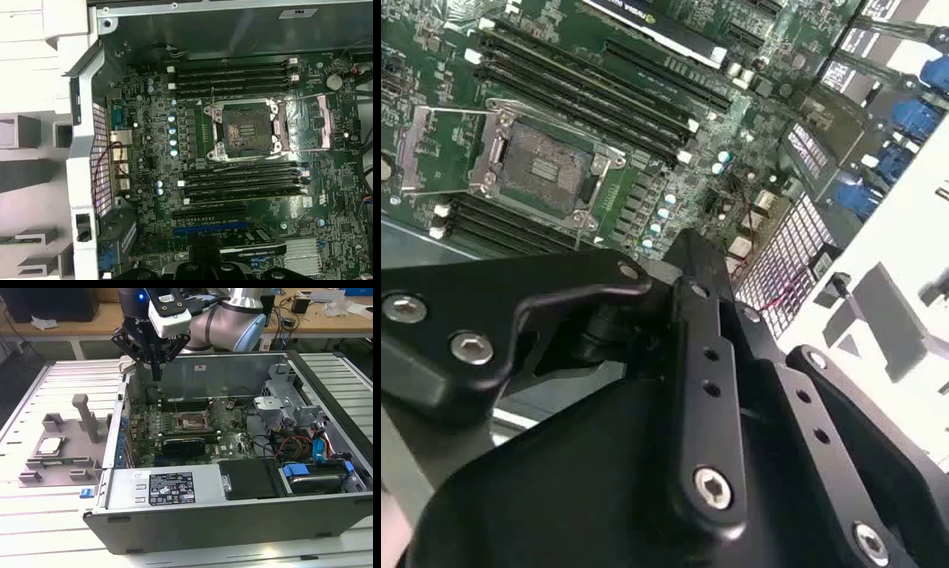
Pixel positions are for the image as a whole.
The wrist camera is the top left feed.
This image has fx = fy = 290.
Q1. Along the viewing direction, how far away is the dark square socket at (246, 130) in cm? Answer in JSON.
A1. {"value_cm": 36}

Q2. Along the viewing direction, how far away is pixel (364, 220) in cm? Answer in JSON.
A2. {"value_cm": 36}

Q3. distance from camera to pixel (97, 202) in cm? Answer in JSON.
A3. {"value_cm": 26}

Q4. Need depth of pixel (354, 109) from the camera. Measure in cm. Answer in JSON.
A4. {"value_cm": 36}

Q5. the depth at pixel (13, 2) in cm? Answer in JSON.
A5. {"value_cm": 38}

Q6. depth of pixel (114, 140)
Measure in cm. Answer in JSON.
A6. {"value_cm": 33}

Q7. Taking depth into account, what's the distance between pixel (271, 184) and the dark square socket at (246, 130) in cm? Answer in JSON.
A7. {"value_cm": 7}

